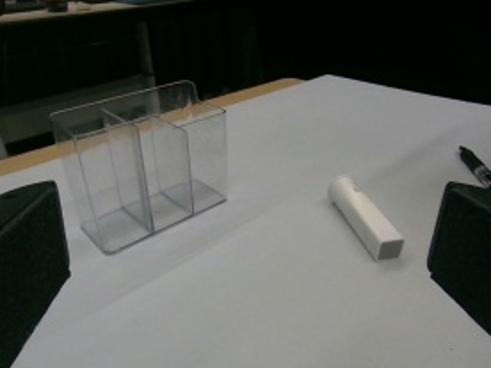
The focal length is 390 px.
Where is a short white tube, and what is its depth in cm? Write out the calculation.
Position in the image: (365, 217)
Edge pixels: (352, 229), (377, 208)
Apparent size = √((377 − 352)² + (229 − 208)²) = 33 px
Real size ≈ 2.5 cm
Depth = focal length × real size ÷ apparent size = 390 × 2.5 ÷ 33 = 29.5 cm
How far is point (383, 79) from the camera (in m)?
1.07
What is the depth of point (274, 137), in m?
0.50
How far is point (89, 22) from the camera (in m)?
1.16
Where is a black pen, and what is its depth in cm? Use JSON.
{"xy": [481, 166], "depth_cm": 38.0}
